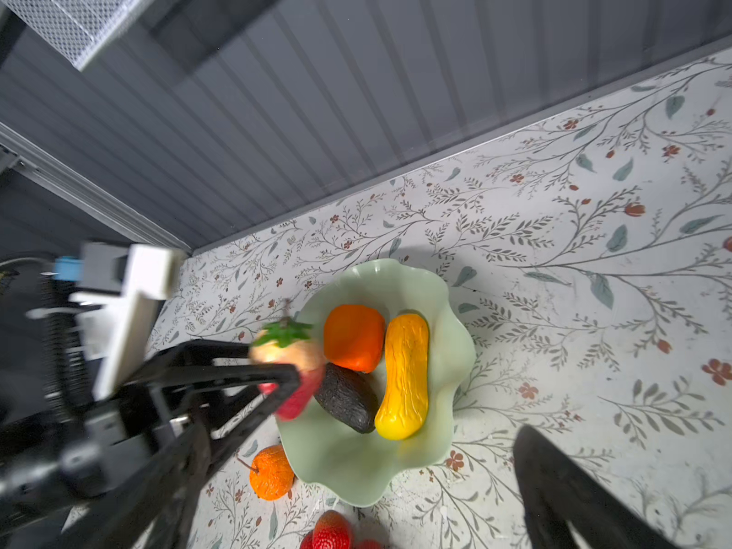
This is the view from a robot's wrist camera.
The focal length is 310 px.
**Question:** Give an estimate of the distance between the dark avocado at (347, 399) and the fruit bowl at (356, 470). (in inches)
**Answer:** around 2.4 inches

**Question:** I'm trying to figure out if the spot at (637, 122) or the fruit bowl at (356, 470) is closer to the camera. Which?
**Answer:** the fruit bowl at (356, 470)

**Question:** How far back from the spot at (102, 393) is the dark avocado at (347, 399) along the optical axis? (in inches)
**Answer:** around 6.0 inches

**Question:** Judge whether the spot at (724, 357) lies more than 4 inches away from the camera.
**Answer:** yep

**Question:** Need depth of the spot at (401, 47) from the camera. (in inches)
**Answer:** around 15.9 inches

**Question:** i need the depth for the spot at (572, 335)
(in inches)
**Answer:** around 11.3 inches

**Question:** Could you estimate how far the spot at (634, 290) is from the camera? (in inches)
**Answer:** around 11.0 inches

**Question:** Quick sanity check: the spot at (724, 275) more than 20 inches out from the camera?
**Answer:** nope

